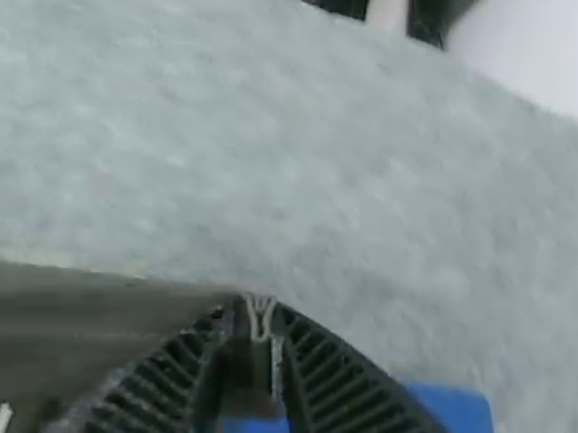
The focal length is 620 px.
1. Tell me how far into the scene the point at (492, 60) sits, measured from the camera. Report lengths in inches.
31.4in
2. Camera-to-point at (226, 126) range, in inches?
11.4in
3. Say the depth of the point at (186, 235). Report lengths in inches.
10.8in
4. Depth of the point at (275, 249) from the viewer, in inches?
11.1in
5. What's the depth to the point at (109, 150), in inches?
10.8in
6. What distance is the point at (47, 63) from the camera at, in inches?
10.8in
7. Based on this photo, what's the distance between the point at (275, 249) and the point at (186, 235), in inches?
1.6in
